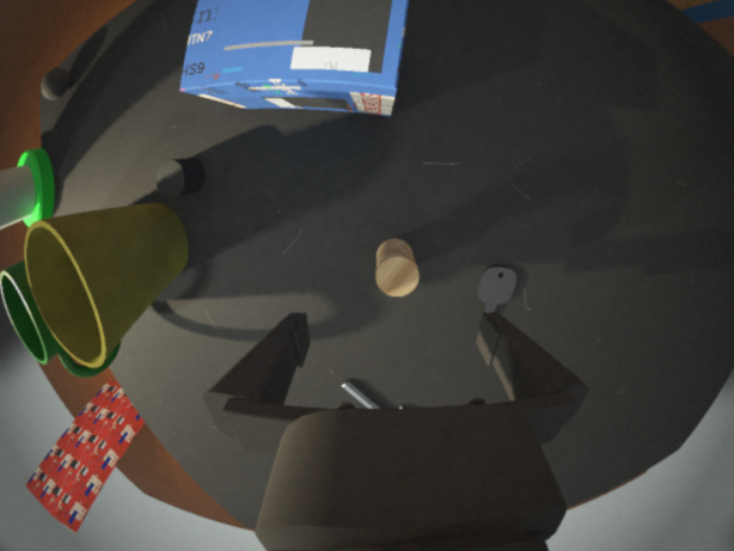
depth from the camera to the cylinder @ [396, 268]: 146 millimeters.
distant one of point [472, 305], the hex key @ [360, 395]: The hex key @ [360, 395].
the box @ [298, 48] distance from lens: 79 millimeters.
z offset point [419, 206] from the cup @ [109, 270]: 66 millimeters.
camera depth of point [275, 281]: 190 millimeters.
